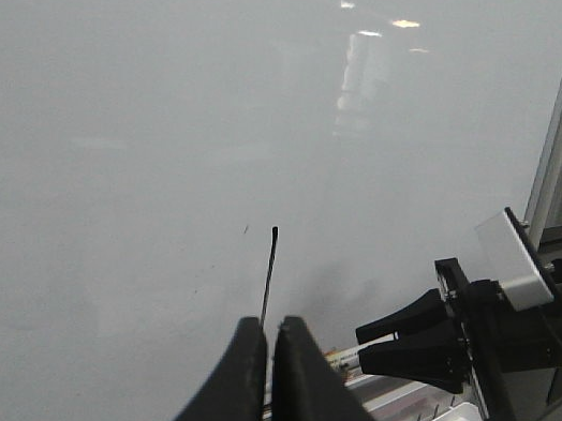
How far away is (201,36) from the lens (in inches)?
12.27

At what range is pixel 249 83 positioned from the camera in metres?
0.344

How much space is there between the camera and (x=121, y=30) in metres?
0.280

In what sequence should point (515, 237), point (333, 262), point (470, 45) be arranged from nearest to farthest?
point (515, 237) → point (333, 262) → point (470, 45)

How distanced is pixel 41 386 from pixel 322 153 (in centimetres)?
24.6

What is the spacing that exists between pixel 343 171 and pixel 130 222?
0.187m

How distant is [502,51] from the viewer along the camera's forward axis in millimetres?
540

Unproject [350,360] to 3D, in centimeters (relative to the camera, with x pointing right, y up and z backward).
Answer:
(5.2, -11.4, -40.5)

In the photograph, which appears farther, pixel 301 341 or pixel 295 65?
pixel 295 65

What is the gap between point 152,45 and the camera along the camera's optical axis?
29.4cm

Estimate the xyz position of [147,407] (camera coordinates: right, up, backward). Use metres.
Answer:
(-0.092, -0.135, -0.366)

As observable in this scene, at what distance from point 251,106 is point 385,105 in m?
0.142

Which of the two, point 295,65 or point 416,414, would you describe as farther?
point 416,414

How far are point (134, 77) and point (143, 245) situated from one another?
0.102 m

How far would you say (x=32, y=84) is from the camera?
0.850ft

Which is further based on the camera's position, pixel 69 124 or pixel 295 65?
pixel 295 65

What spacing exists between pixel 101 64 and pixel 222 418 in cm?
24.6

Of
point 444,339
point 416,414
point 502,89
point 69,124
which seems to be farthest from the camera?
point 416,414

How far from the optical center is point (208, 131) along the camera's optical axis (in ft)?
1.096

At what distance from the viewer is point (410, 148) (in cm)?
48.3

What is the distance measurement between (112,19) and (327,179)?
20.6cm

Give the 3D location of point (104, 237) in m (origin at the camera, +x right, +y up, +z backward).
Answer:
(-0.103, -0.016, -0.307)

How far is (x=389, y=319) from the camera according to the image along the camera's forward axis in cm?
39.7
